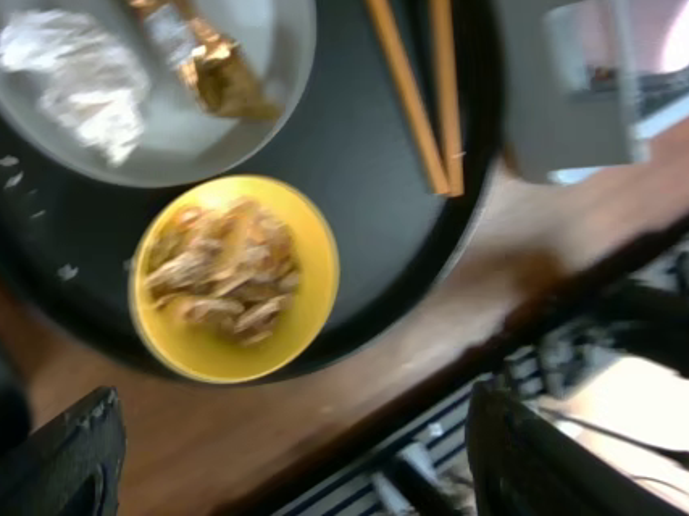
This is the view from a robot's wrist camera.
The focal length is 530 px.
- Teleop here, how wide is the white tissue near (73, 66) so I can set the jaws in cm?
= 5.3
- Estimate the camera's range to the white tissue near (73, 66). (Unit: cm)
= 26.1
